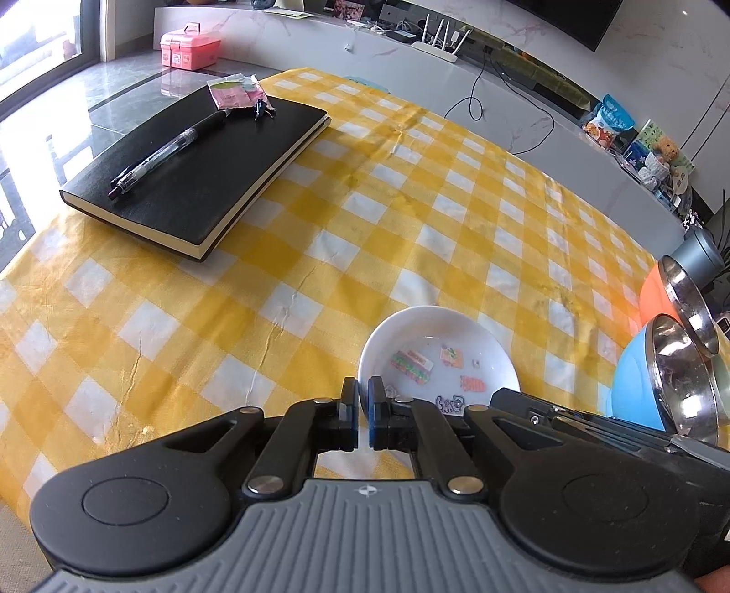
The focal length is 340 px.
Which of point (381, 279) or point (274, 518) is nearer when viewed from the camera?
point (274, 518)

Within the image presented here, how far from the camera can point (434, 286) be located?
22.9 cm

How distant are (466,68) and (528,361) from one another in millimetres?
1378

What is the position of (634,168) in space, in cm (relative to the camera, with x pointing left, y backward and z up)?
(-132.2, -118.8, 67.0)

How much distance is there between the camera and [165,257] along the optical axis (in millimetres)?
184

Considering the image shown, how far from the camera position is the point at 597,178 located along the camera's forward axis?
1179 mm

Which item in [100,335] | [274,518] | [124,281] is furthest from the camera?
[124,281]

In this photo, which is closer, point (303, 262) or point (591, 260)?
point (303, 262)

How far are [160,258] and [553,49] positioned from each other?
5.598 feet

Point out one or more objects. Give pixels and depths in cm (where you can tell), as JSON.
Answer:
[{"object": "small white plate", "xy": [440, 351], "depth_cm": 18.5}, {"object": "pink box", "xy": [189, 44], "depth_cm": 106.3}, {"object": "grey cylinder", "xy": [698, 255]}, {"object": "pen", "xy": [164, 152], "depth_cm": 19.4}, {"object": "black notebook", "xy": [196, 168], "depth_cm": 20.1}]

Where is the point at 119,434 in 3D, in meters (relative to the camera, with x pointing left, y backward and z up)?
(0.119, -0.124, -0.063)

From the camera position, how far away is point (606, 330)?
26.6 cm

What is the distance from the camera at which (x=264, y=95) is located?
273 millimetres

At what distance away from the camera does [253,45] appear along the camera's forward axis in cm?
123.2

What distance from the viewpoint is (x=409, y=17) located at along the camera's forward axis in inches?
45.25

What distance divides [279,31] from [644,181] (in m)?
1.854

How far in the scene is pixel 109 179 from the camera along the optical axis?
174 mm

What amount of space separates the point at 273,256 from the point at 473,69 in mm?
1423
